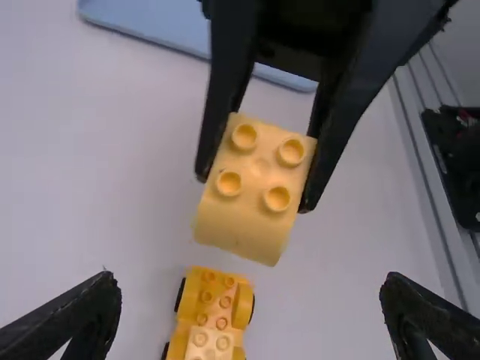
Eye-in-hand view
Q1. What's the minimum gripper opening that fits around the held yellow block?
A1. ~3.0 centimetres

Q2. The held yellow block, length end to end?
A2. ~4.6 centimetres

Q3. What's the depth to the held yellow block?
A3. ~9.4 centimetres

